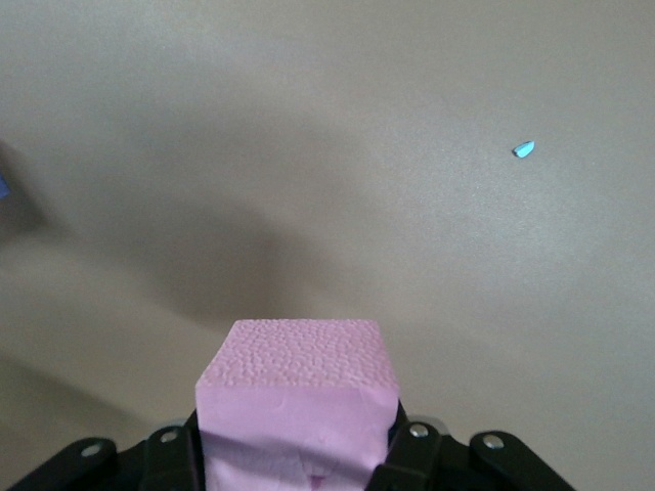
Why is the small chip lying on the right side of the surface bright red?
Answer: It's light blue, not red.
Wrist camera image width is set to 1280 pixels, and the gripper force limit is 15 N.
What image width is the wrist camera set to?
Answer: The wrist camera's image width is set to 1280 pixels.
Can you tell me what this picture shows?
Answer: A black gripper has a pink, foam-like block between its jaws above a plain greyish-beige surface, with a small light blue piece off to the right and a bit of blue at the left edge.
Between the spot at [84, 405] and the pink block near [297, 384], how far is it? A rough figure will do.
Answer: 27 centimetres
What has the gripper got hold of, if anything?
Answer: A pink, foam-like block.
